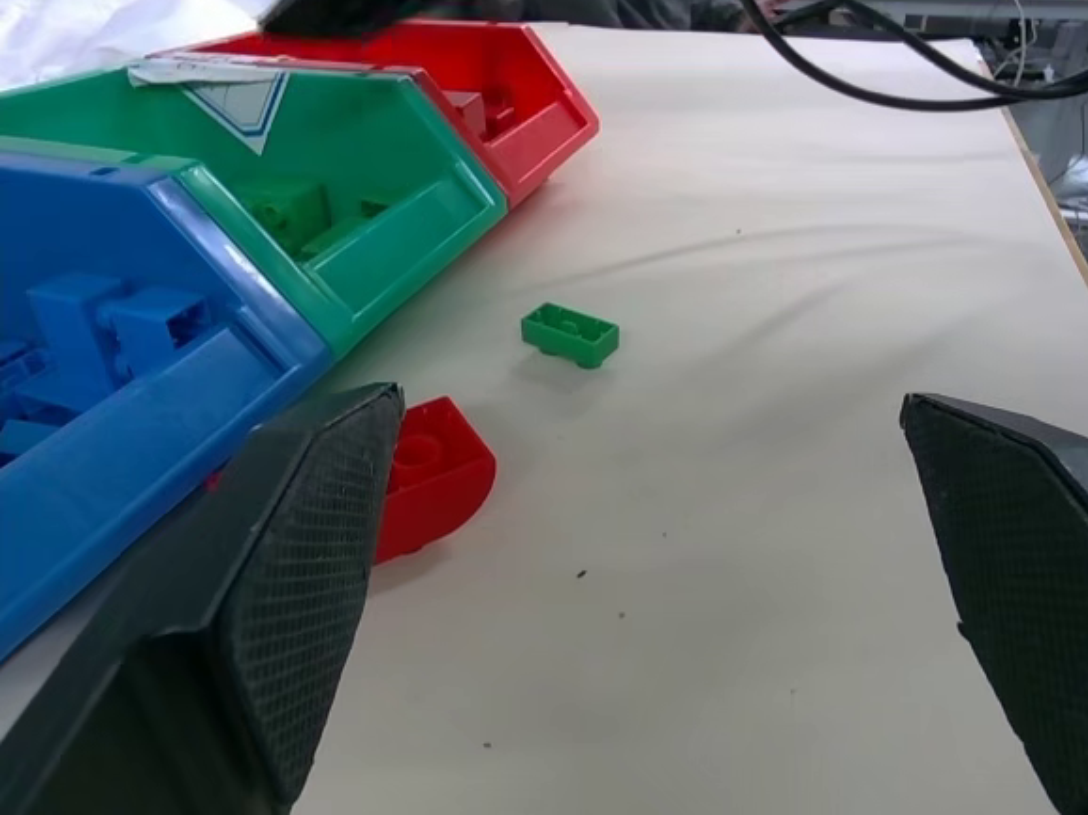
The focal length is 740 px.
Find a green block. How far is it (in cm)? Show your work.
Location: (561, 334)
Endpoints: (522, 321), (615, 351)
Size in pixels = √((615 − 522)² + (351 − 321)²) = 98 px
Real size ≈ 3.5 cm
Depth = focal length × real size / size in pixels = 740 × 3.5 / 98 = 26.4 cm
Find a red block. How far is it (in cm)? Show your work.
Location: (441, 477)
Endpoints: (429, 543), (456, 407)
Size in pixels = √((456 − 429)² + (543 − 407)²) = 139 px
Real size ≈ 3.6 cm
Depth = focal length × real size / size in pixels = 740 × 3.6 / 139 = 19.2 cm
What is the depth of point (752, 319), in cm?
27.8
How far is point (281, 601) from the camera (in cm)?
6.5
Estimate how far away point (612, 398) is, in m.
0.24
